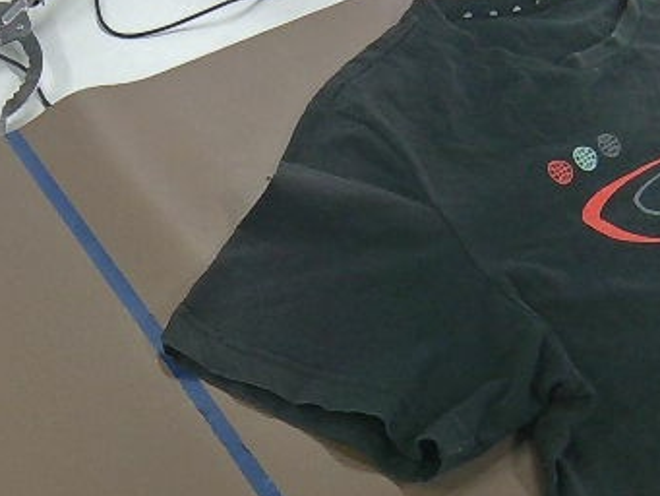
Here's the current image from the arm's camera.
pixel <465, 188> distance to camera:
58 cm
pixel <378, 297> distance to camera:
52 cm
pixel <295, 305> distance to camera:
51 cm
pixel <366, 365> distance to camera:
49 cm
